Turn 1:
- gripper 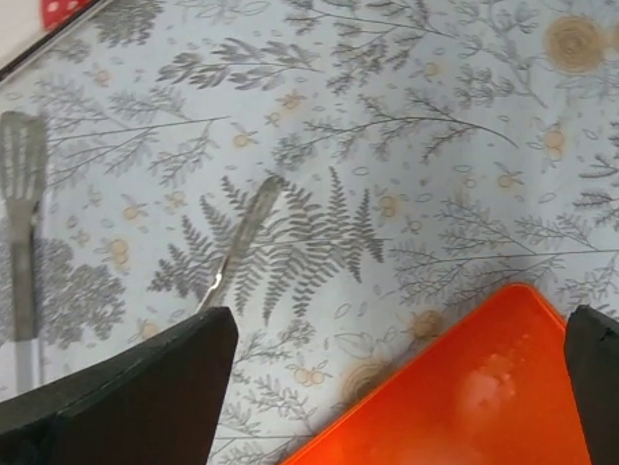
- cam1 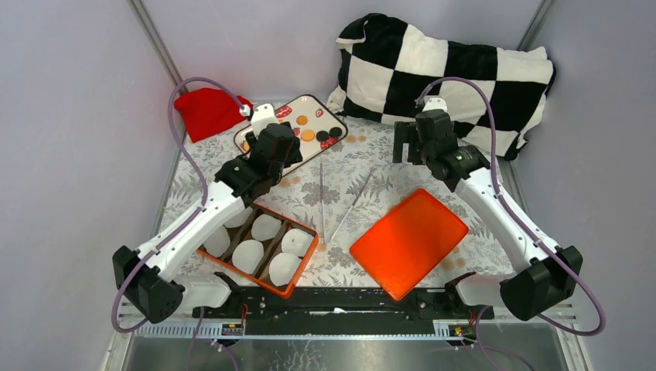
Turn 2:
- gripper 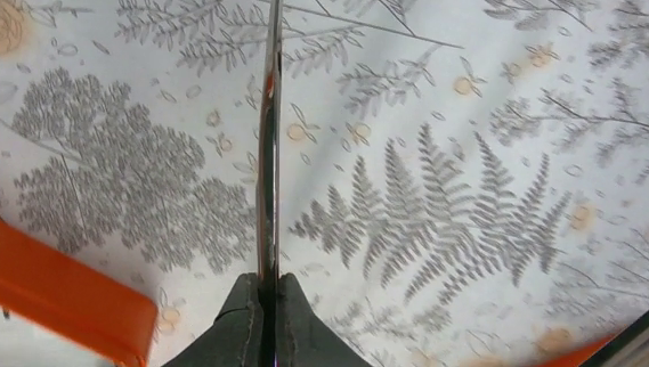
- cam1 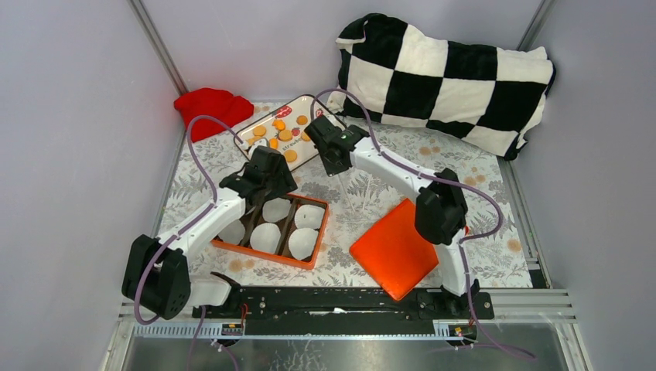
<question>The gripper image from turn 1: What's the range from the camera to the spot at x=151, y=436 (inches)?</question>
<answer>4.2</answer>
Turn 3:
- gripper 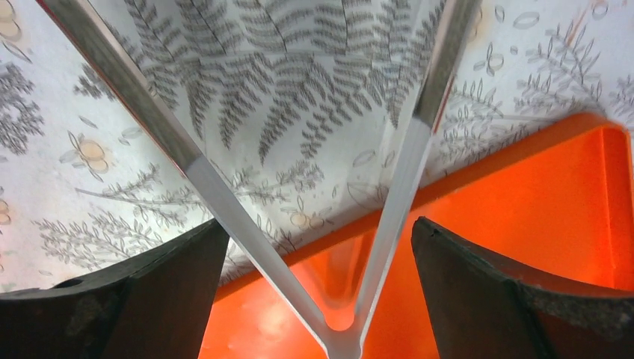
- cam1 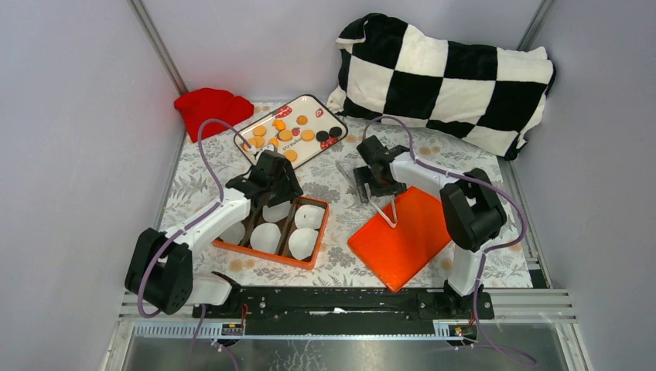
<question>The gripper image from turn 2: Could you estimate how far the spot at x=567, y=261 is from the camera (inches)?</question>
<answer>11.9</answer>
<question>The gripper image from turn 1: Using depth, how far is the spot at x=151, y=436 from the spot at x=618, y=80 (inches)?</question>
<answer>14.5</answer>
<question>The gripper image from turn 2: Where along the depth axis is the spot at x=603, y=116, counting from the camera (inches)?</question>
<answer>11.1</answer>
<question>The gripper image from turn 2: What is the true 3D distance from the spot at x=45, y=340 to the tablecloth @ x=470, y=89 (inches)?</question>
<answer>10.3</answer>
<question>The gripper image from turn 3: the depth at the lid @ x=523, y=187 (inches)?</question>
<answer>7.1</answer>
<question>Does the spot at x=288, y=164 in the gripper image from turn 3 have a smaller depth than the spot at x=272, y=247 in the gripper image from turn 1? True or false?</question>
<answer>true</answer>
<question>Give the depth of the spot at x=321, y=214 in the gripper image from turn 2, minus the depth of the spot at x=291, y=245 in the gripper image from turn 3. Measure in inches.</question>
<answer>2.9</answer>
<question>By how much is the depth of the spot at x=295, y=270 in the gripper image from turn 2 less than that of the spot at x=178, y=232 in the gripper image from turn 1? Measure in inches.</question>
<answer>5.4</answer>
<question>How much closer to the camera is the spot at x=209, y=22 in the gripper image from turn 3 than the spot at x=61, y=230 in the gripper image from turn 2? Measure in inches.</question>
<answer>4.4</answer>
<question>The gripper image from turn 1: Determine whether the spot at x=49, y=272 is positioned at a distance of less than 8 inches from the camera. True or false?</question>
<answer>false</answer>
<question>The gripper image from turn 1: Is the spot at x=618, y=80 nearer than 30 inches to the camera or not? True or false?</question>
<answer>true</answer>
